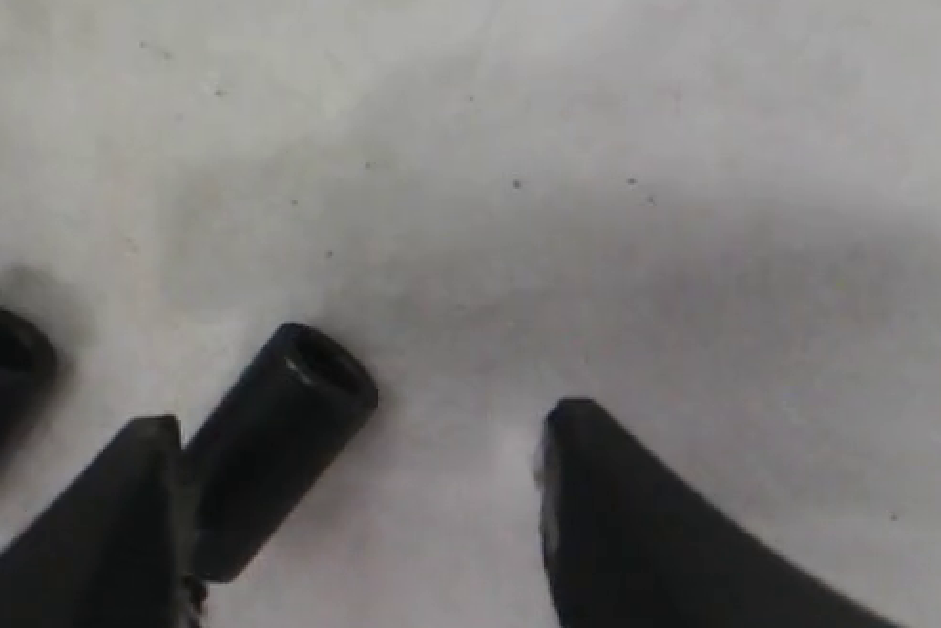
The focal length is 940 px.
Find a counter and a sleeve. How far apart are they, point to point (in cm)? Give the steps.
Counter: pixel (501, 27), depth ≈ 12.9 cm
Sleeve: pixel (281, 438), depth ≈ 12.9 cm
Gap across the image ≈ 6.4 cm
Depth gap = 12.9 - 12.9 = 0.0 cm
Straight-line distance = √(gap across the image² + depth gap²) = √(6.4² + 0.0²) = 6.4 cm
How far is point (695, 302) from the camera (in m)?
0.132
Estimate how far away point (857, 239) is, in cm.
12.7
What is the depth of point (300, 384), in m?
0.127
